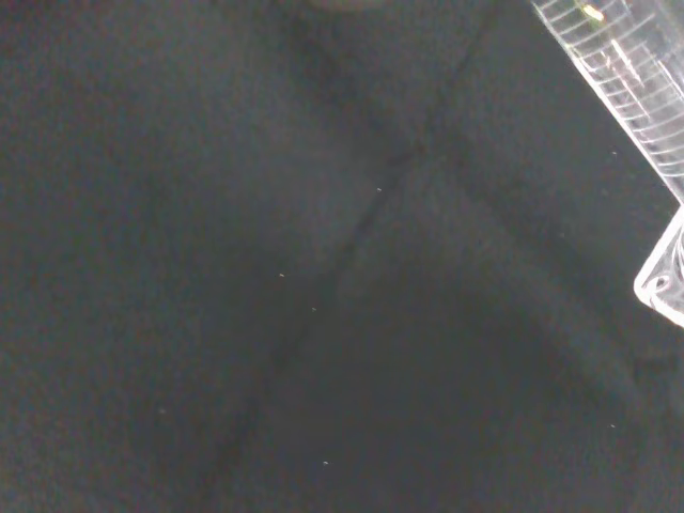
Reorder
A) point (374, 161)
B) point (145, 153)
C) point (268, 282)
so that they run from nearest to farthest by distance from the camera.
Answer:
point (145, 153), point (268, 282), point (374, 161)

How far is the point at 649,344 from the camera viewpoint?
38.7cm

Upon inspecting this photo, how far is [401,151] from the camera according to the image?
297mm

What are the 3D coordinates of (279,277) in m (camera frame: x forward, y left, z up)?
(0.258, 0.026, -0.008)

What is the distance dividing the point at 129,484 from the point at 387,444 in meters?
0.107

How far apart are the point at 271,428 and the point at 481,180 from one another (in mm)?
158

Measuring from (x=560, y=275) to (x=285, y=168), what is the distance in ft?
0.556

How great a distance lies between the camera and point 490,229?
1.061ft

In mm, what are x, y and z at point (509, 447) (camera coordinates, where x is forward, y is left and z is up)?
(317, -79, -92)

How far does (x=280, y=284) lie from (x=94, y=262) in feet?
0.229

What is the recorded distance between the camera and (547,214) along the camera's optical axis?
348 mm

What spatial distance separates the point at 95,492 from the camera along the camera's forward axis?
8.44 inches

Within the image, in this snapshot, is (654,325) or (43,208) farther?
(654,325)

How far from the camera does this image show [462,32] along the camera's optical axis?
324 millimetres

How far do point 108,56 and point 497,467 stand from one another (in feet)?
0.802

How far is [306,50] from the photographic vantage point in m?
0.273

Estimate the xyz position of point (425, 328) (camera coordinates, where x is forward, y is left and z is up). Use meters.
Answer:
(0.296, -0.037, -0.032)

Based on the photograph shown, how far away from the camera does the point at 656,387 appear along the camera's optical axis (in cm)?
38.7

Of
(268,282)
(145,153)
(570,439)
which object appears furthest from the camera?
(570,439)

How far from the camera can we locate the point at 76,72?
0.730 ft

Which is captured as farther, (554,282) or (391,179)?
(554,282)

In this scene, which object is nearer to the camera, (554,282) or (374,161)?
(374,161)

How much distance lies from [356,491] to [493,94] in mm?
202
